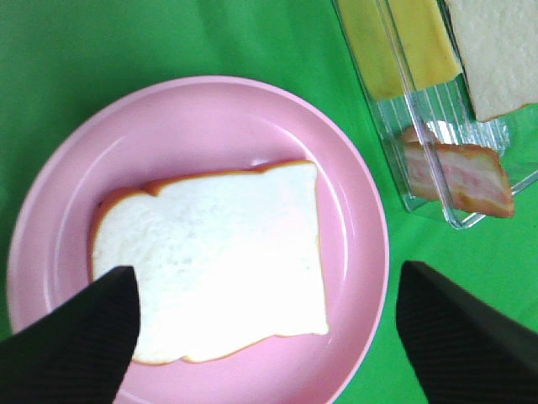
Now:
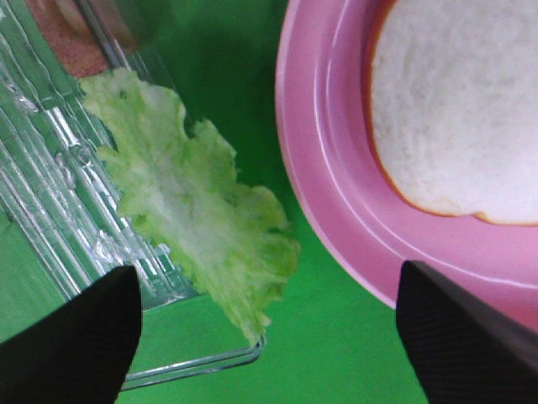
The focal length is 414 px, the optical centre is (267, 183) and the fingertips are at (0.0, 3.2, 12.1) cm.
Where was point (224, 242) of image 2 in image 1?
out of view
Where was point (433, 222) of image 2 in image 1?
[150, 372]
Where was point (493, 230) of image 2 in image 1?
[195, 367]
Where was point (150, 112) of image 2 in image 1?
out of view
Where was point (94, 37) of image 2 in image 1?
out of view
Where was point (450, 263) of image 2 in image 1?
[161, 402]
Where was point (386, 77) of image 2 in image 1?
[105, 263]
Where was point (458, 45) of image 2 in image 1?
[153, 239]
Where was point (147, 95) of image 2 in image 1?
out of view
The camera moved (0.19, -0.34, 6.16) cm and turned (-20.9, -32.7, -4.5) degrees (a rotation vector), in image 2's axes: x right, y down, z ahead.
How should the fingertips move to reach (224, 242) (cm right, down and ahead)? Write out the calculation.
Same point in image 1: out of view, so can't triangulate
Estimated depth ≈ 14.7 cm
Right of the camera = (x − centre x) × depth ÷ focal length = (224 − 267) × 14.7 ÷ 414 = -1.5 cm
Down from the camera = (y − centre y) × depth ÷ focal length = (242 − 183) × 14.7 ÷ 414 = 2.1 cm
Offset = (right, down, depth) − fingertips = (-1.5, 2.1, 14.7) − (0.0, 3.2, 12.1) = (-1.5, -1.1, 2.6) cm
Between the fingers? no
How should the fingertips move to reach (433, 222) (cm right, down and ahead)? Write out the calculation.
Same point in image 1: (150, 372)
Lens distortion: too large to triangulate
Estimated depth ≈ 17.9 cm
Right of the camera = (x − centre x) × depth ÷ focal length = (433 − 267) × 17.9 ÷ 414 = 7.2 cm
Down from the camera = (y − centre y) × depth ÷ focal length = (222 − 183) × 17.9 ÷ 414 = 1.7 cm
Offset = (right, down, depth) − fingertips = (7.2, 1.7, 17.9) − (0.0, 3.2, 12.1) = (7.2, -1.5, 5.8) cm
Between the fingers? no
